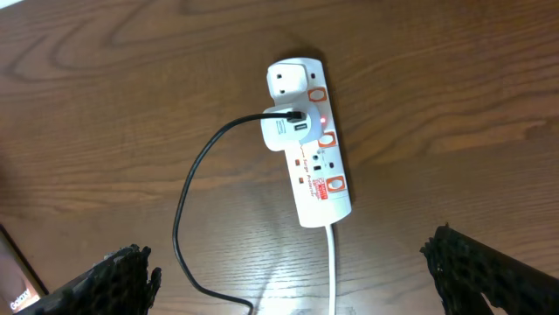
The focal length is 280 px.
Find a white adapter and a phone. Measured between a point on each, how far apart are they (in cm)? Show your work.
White adapter: at (306, 136), depth ≈ 32.3 cm
Phone: at (22, 289), depth ≈ 48.2 cm
Difference in the image plane ≈ 53.1 cm
Depth difference = 48.2 − 32.3 = 15.9 cm
Distance = √(difference in the image plane² + depth difference²) = √(53.1² + 15.9²) = 55.4 cm
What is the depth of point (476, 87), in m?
0.33
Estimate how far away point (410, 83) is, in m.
0.35
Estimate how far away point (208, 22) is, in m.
0.40
